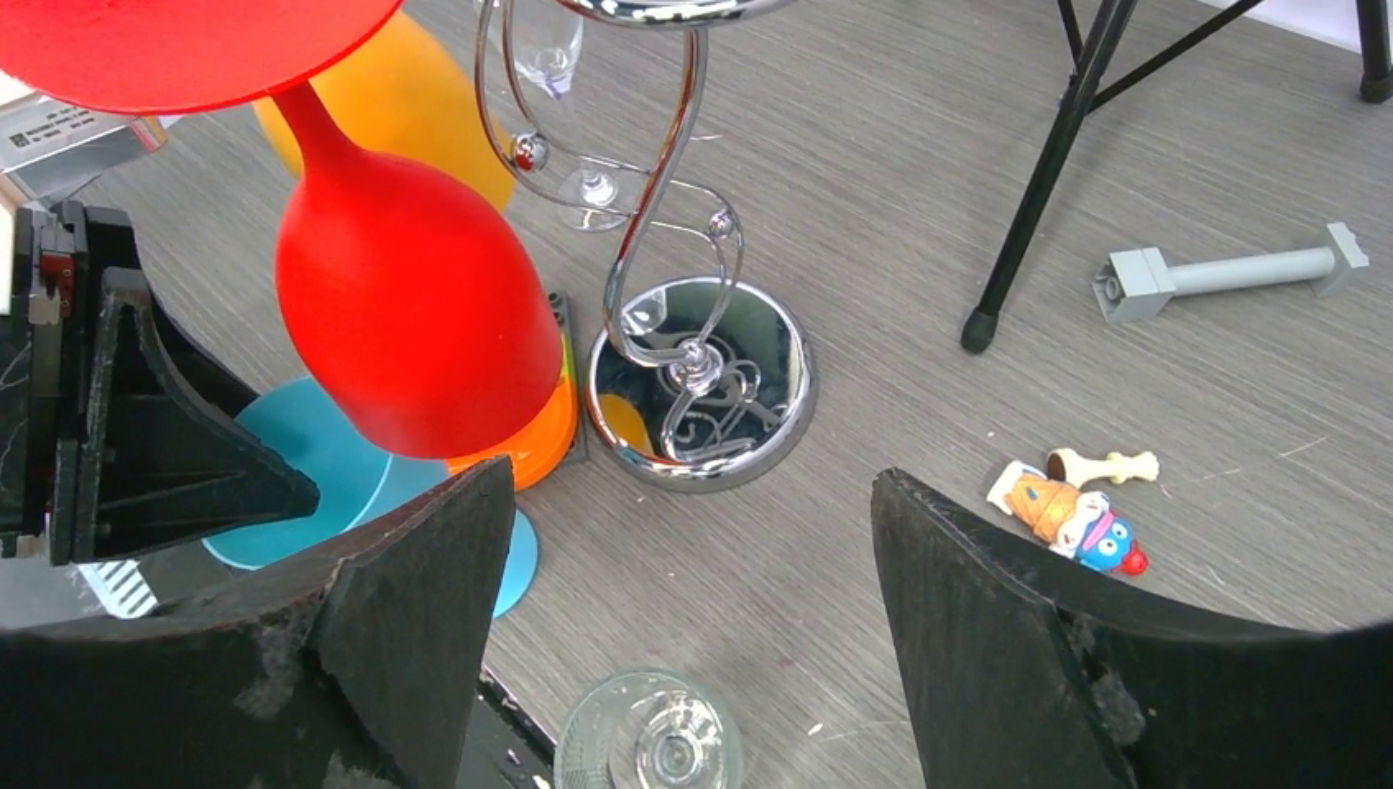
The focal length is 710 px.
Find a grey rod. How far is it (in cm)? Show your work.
Position in the image: (1283, 267)
Endpoints: (1172, 282), (1334, 261)
Size in the image = √((1334 − 1172)² + (282 − 261)²) = 163 px
Actual size ≈ 9.1 cm
Distance from the camera = focal length × actual size ÷ size in the image = 710 × 9.1 ÷ 163 = 39.6 cm
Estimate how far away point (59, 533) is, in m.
0.23
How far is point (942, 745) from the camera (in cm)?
10.6
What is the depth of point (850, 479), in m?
0.42
